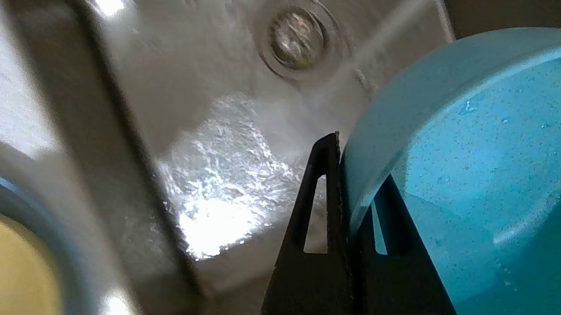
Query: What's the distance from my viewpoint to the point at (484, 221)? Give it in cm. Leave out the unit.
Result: 15
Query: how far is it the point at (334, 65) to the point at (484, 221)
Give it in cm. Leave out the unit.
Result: 39
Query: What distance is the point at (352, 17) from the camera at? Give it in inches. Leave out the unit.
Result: 20
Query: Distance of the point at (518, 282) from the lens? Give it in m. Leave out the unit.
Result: 0.14
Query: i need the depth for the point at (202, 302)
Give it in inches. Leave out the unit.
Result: 17
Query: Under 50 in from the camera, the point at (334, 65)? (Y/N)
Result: Y
